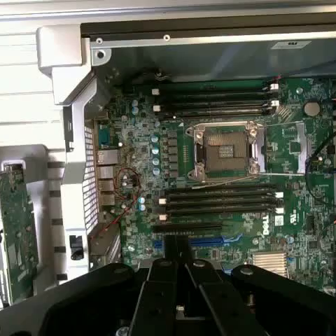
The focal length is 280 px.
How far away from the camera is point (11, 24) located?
0.360 m

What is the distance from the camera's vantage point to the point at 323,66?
321 millimetres

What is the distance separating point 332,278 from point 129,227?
283 millimetres

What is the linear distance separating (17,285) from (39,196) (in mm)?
115

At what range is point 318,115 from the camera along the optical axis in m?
0.369

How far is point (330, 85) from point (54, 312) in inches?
16.14

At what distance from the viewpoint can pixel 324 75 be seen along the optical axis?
36.2 centimetres

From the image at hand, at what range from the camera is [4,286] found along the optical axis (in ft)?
0.952

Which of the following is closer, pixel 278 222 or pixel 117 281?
pixel 117 281

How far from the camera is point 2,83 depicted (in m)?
0.360

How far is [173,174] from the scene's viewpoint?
35.5cm

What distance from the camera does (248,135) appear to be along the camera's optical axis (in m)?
0.361

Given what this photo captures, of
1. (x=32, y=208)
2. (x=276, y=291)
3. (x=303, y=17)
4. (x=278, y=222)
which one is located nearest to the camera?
(x=276, y=291)

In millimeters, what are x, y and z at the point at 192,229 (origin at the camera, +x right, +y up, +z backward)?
(33, -82, -364)

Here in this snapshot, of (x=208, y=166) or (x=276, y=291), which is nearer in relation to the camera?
(x=276, y=291)

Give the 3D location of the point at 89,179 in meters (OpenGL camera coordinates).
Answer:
(-0.073, -0.011, -0.255)
